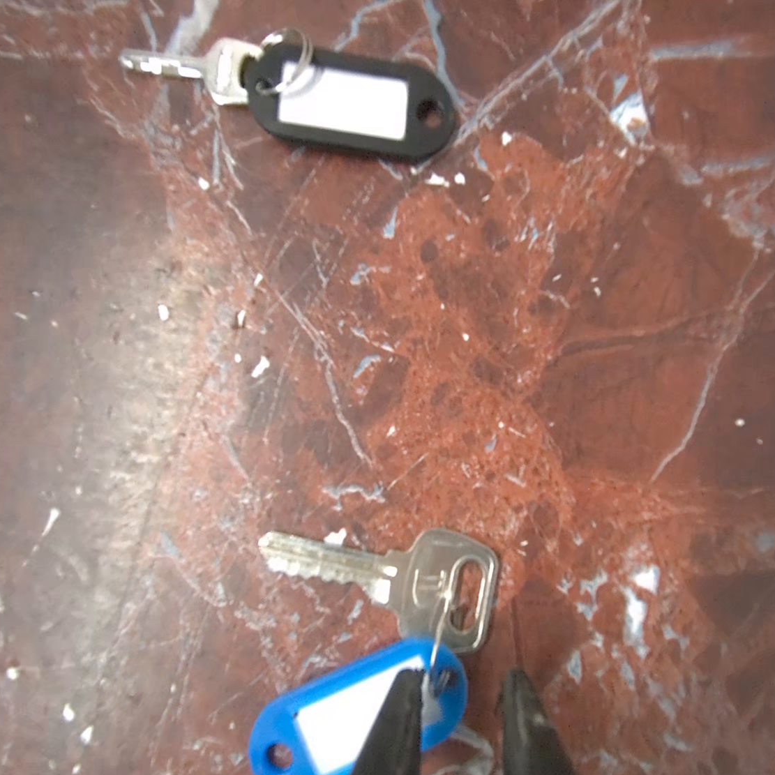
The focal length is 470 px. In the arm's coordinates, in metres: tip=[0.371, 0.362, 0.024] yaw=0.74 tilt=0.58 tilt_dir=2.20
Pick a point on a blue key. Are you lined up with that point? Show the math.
Blue key: at (440, 587)
Where the gripper would land: (447, 670)
Error right in the image ≈ -0.001 m
Error up in the image ≈ 0.016 m
Image right, in the arm's axes = (cos(yaw), sin(yaw)) = (cos(0.74), sin(0.74)) = (0.738, 0.674)
Image up, in the arm's axes = (-sin(yaw), cos(yaw)) = (-0.674, 0.738)
Move = error right × image right + error up × image up = -0.001 × (0.738, 0.674) + 0.016 × (-0.674, 0.738) = (-0.012, 0.011) m
New position = tip + move = (0.371, 0.362) + (-0.012, 0.011) = (0.359, 0.373) m
Length of the move = √((-0.012)² + 0.011²) = 0.016 m
Lined up (within 0.02 m)? 0.016 < 0.02, so yes
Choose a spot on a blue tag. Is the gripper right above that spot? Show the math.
Blue tag: at (311, 731)
Where the gripper would land: (447, 670)
Error right in the image ≈ -0.030 m
Error up in the image ≈ -0.012 m
Image right, in the arm's axes = (cos(yaw), sin(yaw)) = (cos(0.74), sin(0.74)) = (0.738, 0.674)
Image up, in the arm's axes = (-sin(yaw), cos(yaw)) = (-0.674, 0.738)
Move = error right × image right + error up × image up = -0.030 × (0.738, 0.674) + (-0.012) × (-0.674, 0.738) = (-0.014, -0.029) m
New position = tip + move = (0.371, 0.362) + (-0.014, -0.029) = (0.357, 0.333) m
Length of the move = √((-0.014)² + (-0.029)²) = 0.032 m
Lined up (within 0.02 m)? 0.032 ≥ 0.02, so no
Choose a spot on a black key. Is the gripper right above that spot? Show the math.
Black key: at (355, 102)
Where the gripper would land: (447, 670)
Error right in the image ≈ -0.023 m
Error up in the image ≈ 0.124 m
Image right, in the arm's axes = (cos(yaw), sin(yaw)) = (cos(0.74), sin(0.74)) = (0.738, 0.674)
Image up, in the arm's axes = (-sin(yaw), cos(yaw)) = (-0.674, 0.738)
Move = error right × image right + error up × image up = -0.023 × (0.738, 0.674) + 0.124 × (-0.674, 0.738) = (-0.101, 0.076) m
New position = tip + move = (0.371, 0.362) + (-0.101, 0.076) = (0.270, 0.438) m
Length of the move = √((-0.101)² + 0.076²) = 0.126 m
Lined up (within 0.02 m)? 0.126 ≥ 0.02, so no
